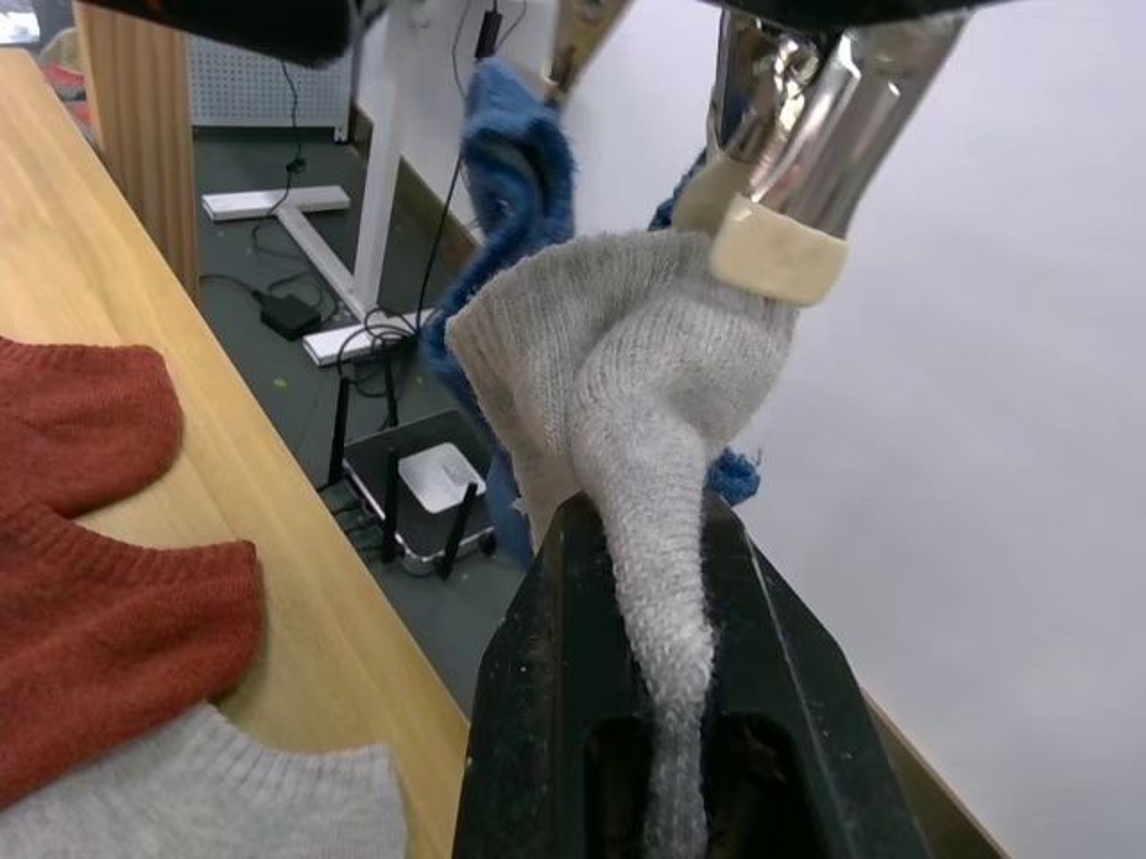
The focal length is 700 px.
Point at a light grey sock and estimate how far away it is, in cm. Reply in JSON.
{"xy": [192, 791], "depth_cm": 18.3}
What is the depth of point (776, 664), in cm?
6.0
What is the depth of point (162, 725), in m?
0.191
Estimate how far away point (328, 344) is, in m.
1.194
